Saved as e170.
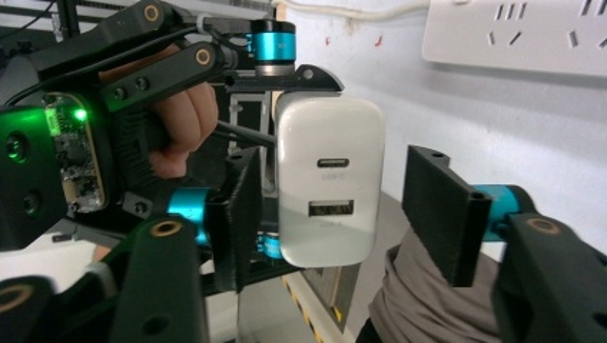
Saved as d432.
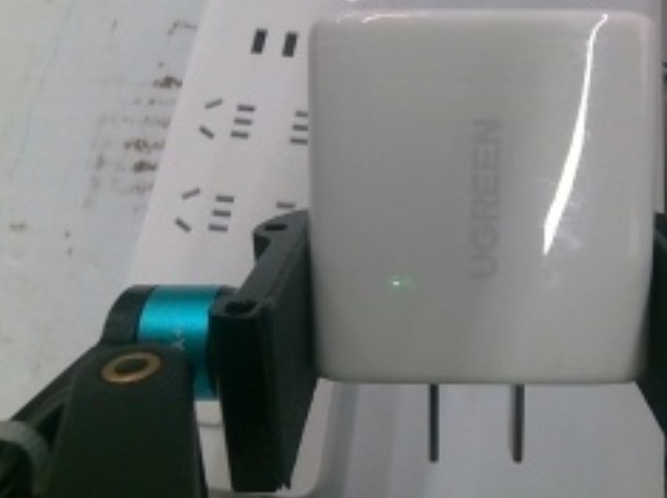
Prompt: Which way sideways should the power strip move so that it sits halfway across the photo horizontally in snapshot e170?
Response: left

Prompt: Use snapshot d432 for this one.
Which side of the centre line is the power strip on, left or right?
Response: left

